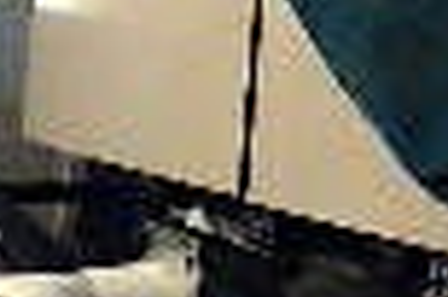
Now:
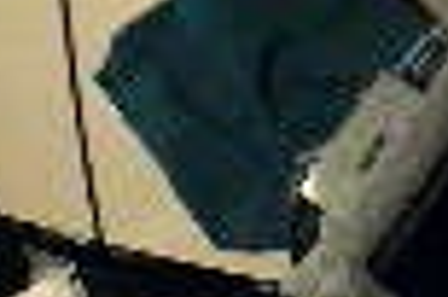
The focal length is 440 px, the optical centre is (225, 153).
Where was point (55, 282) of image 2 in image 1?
[169, 264]
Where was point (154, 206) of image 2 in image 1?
[323, 151]
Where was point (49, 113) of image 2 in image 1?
[219, 47]
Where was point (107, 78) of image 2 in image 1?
out of view
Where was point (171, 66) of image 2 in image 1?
out of view
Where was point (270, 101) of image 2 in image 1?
out of view
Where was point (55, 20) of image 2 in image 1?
out of view
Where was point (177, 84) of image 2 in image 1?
out of view
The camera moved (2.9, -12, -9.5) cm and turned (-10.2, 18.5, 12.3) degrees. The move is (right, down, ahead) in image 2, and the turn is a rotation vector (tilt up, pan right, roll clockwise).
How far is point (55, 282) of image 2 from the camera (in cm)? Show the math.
Match in image 1: (169, 264)
Lens distortion: too large to triangulate
Estimated depth ≈ 63.4 cm
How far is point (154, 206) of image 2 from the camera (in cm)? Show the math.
Match in image 1: (323, 151)
Lens distortion: small
Corrected for the turn = (323, 151) rotated by (10.2, -18.5, -12.3) degrees = (169, 67)
Disparity in y = 67 - 206 = -139 px
Pixels from centre = 67 - 153 = -86 px
Depth = (focal length * move down - pixels from centre * move ahead) / disparity = (440 * (-12) - (-86) * (-9.5)) / (-139) = (-5280 - 817) / (-139) = -6097 / (-139) = 43.9 cm
